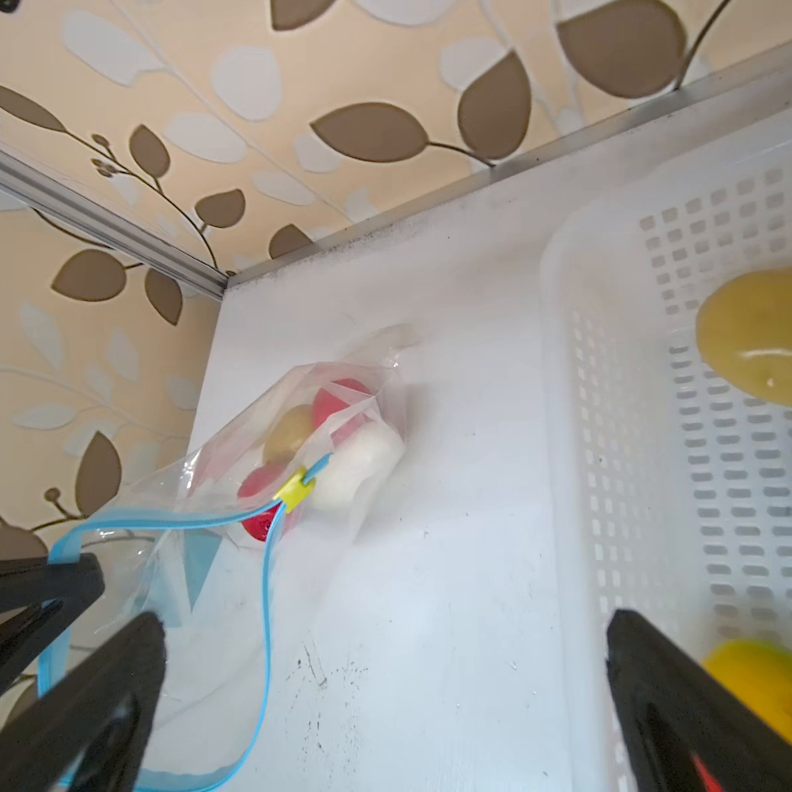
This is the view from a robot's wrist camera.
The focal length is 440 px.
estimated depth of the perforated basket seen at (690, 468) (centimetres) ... 26
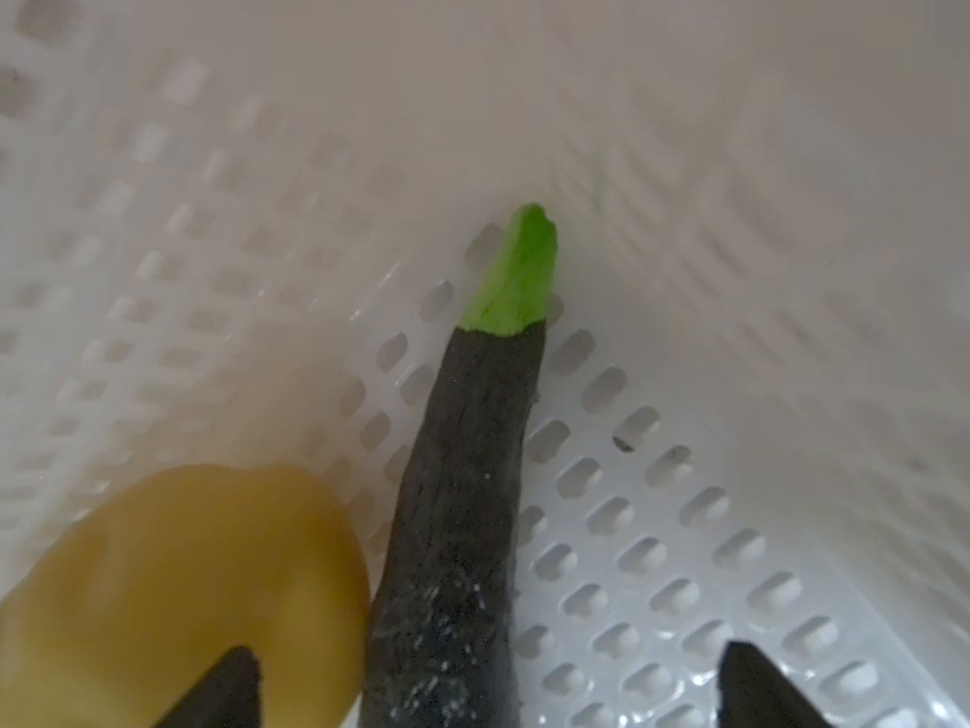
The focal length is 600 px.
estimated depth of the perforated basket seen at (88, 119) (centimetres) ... 8
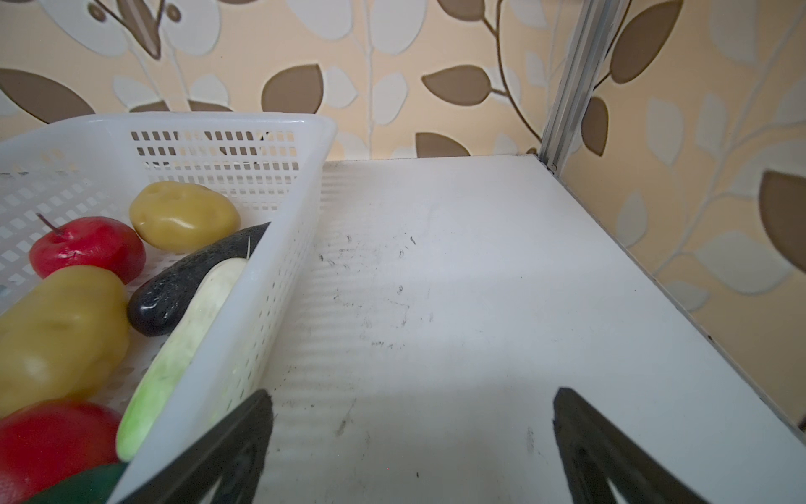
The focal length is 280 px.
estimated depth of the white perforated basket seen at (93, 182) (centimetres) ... 25
